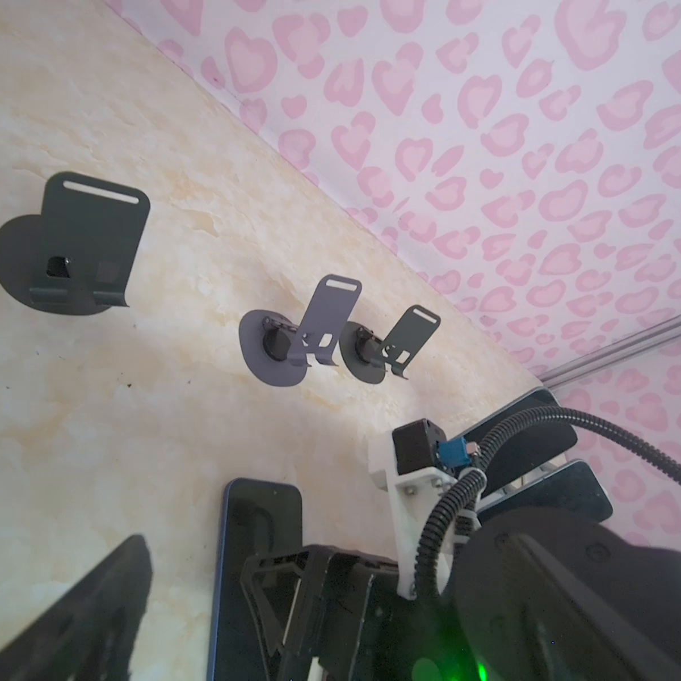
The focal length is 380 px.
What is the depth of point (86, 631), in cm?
7.0
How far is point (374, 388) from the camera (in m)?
0.483
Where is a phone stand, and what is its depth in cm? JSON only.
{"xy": [64, 251], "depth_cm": 24.2}
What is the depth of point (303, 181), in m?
0.588
